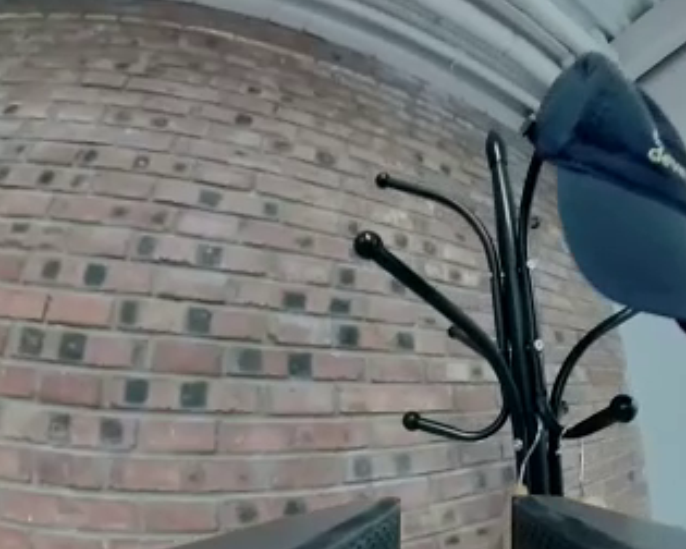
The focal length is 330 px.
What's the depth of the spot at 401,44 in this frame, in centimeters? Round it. 104 cm
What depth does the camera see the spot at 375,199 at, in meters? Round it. 0.80 m
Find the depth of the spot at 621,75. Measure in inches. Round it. 7 in
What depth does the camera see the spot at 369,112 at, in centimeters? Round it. 95 cm
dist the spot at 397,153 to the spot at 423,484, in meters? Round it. 0.82 m
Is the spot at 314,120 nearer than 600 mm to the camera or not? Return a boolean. false
